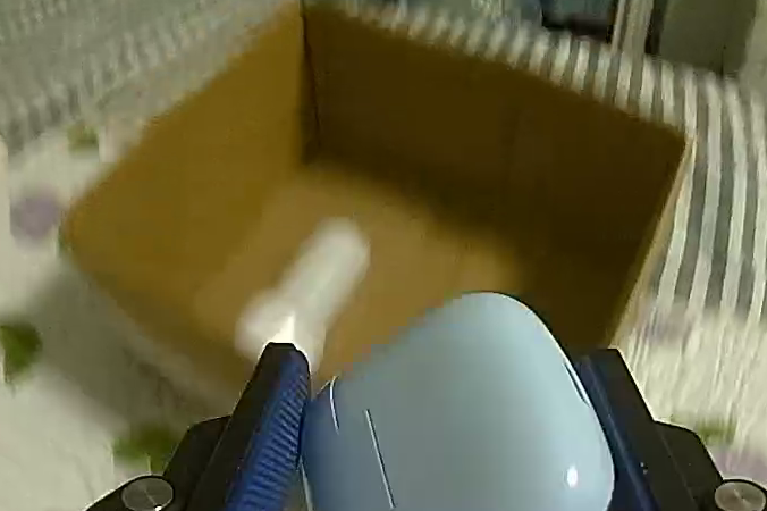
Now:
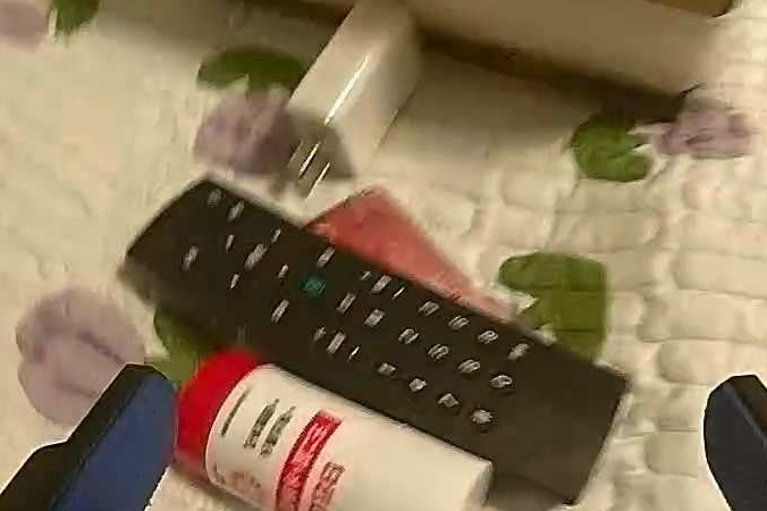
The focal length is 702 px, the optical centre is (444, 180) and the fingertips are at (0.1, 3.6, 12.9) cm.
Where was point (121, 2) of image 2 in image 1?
[57, 351]
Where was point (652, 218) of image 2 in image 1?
out of view
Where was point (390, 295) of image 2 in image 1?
out of view
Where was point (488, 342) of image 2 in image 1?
out of view
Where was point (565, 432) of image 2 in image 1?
out of view
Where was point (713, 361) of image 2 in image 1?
out of view
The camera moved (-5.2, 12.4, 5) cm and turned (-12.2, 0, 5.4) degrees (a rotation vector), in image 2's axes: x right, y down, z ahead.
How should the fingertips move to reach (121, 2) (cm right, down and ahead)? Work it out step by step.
In image 1: (57, 351)
Lens distortion: too large to triangulate
Depth by eye ≈ 29.5 cm
Right of the camera ≈ -15.0 cm
Down from the camera ≈ -8.3 cm
Offset = (right, down, depth) - fingertips = (-15.0, -8.3, 29.5) - (0.1, 3.6, 12.9) = (-15.1, -11.9, 16.6) cm
Would the fingertips close on that exact spot? no
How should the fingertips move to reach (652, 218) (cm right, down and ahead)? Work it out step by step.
In image 1: out of view, so can't triangulate
Depth by eye ≈ 22.7 cm
Right of the camera ≈ 7.0 cm
Down from the camera ≈ 1.3 cm
Offset = (right, down, depth) - fingertips = (7.0, 1.3, 22.7) - (0.1, 3.6, 12.9) = (6.9, -2.3, 9.8) cm
Would the fingertips close on that exact spot? no
